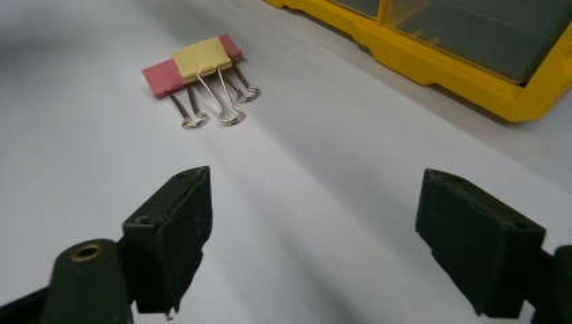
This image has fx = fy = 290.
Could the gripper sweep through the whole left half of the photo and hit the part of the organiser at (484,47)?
no

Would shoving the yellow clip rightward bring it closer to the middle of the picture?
yes

